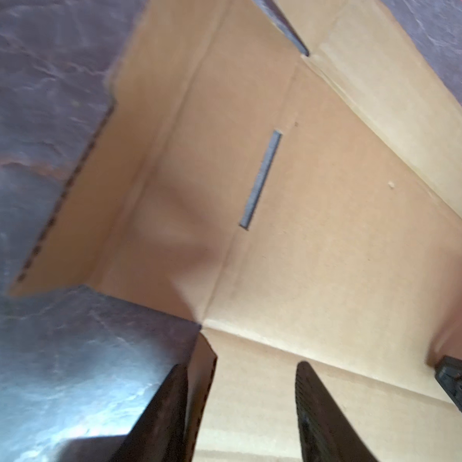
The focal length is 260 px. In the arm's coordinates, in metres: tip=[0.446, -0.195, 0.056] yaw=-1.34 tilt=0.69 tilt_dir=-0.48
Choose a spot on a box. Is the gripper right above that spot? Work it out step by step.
Box: at (340, 265)
Spot straight below the gripper: (207, 343)
Offset right in the image ≈ 0.097 m
Offset up in the image ≈ 0.031 m
Image right, in the arm's axes = (cos(yaw), sin(yaw)) = (cos(-1.34), sin(-1.34)) = (0.229, -0.973)
Image up, in the arm's axes = (-sin(yaw), cos(yaw)) = (0.973, 0.229)
Move = offset right × image right + offset up × image up = 0.097 × (0.229, -0.973) + 0.031 × (0.973, 0.229) = (0.052, -0.087) m
Target = tip + move = (0.446, -0.195) + (0.052, -0.087) = (0.498, -0.282) m
Distance to move = √(0.052² + (-0.087)²) = 0.101 m
Lined up (within 0.02 m)? 0.101 ≥ 0.02, so no
